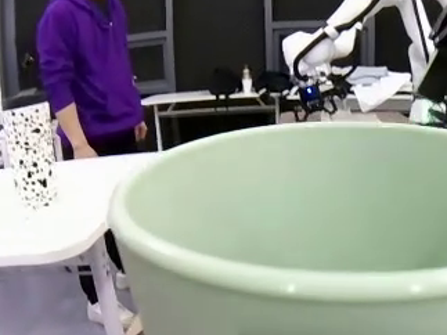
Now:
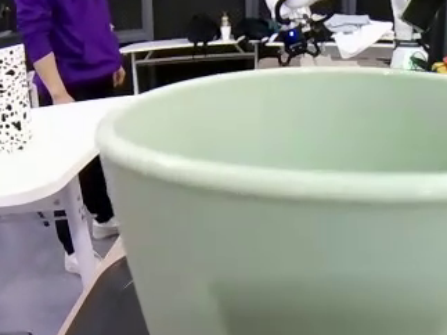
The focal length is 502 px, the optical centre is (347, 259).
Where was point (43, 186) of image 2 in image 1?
[70, 246]
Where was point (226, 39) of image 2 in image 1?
[247, 92]
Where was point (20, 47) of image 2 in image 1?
[44, 105]
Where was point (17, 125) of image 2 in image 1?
[42, 182]
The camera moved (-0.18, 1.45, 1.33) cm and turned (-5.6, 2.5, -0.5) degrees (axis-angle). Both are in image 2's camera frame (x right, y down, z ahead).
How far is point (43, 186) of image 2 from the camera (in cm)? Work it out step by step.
Match in image 1: (70, 246)
Lens distortion: too large to triangulate
Depth ~ 51.8 cm
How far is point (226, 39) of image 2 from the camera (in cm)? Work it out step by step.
Match in image 1: (247, 92)
Lens distortion: too large to triangulate
Depth ~ 354.6 cm
